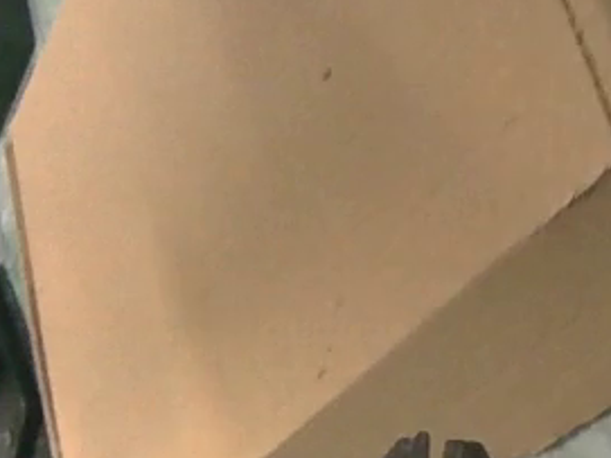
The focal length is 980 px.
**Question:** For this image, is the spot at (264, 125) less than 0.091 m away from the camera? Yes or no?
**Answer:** no

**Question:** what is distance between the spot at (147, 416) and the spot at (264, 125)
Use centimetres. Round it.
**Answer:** It comes to 9 cm.

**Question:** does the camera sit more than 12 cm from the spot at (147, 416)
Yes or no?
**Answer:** yes

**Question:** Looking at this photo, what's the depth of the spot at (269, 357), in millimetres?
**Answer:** Approximately 213 mm.

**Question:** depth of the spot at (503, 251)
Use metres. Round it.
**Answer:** That's 0.15 m.

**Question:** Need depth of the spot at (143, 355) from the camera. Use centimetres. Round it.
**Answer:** Close to 27 cm.

